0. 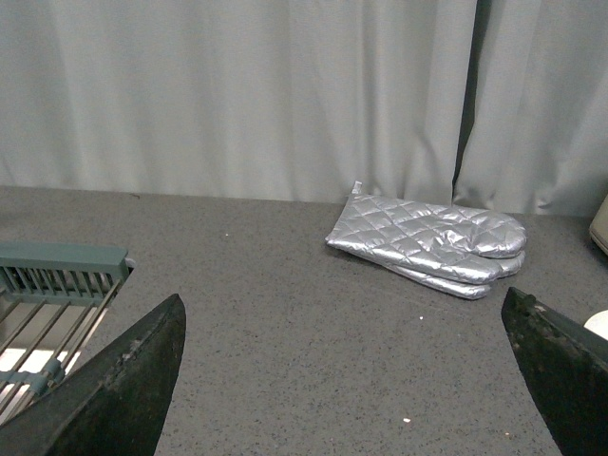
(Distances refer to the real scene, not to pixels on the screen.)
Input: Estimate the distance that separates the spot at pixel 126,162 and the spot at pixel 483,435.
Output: Roughly 0.624 m.
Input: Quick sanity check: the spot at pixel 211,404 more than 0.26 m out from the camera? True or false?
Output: True
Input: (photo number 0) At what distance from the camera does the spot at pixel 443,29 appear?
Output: It's 0.492 m away.
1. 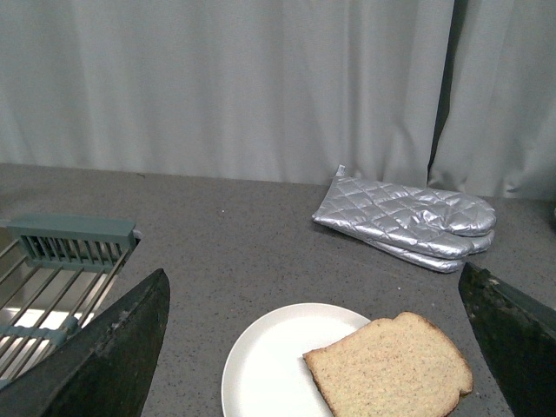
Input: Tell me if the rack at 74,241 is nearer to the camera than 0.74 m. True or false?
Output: True
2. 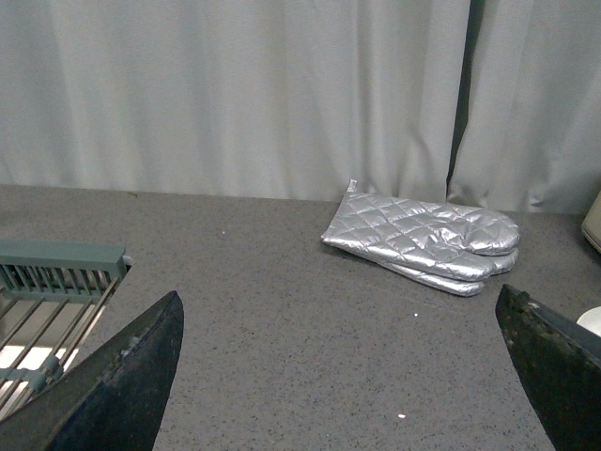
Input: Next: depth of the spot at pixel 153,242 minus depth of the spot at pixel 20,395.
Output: Approximately 0.171 m.
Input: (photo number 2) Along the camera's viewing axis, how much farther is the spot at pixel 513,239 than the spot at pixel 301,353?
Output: Depth difference is 0.114 m.
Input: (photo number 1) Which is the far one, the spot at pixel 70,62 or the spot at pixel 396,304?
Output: I think the spot at pixel 70,62.
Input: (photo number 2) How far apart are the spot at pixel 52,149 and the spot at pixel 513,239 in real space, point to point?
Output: I get 0.735 m.
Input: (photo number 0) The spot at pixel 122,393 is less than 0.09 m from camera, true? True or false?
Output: True
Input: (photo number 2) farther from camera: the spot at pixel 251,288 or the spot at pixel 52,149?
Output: The spot at pixel 52,149.
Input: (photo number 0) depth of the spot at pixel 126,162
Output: Estimated at 0.636 m.
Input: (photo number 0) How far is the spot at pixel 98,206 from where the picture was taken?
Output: It's roughly 0.627 m from the lens.
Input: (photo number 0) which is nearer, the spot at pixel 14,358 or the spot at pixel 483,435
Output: The spot at pixel 483,435 is in front.
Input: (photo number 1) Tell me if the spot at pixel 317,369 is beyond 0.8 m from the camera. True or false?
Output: False
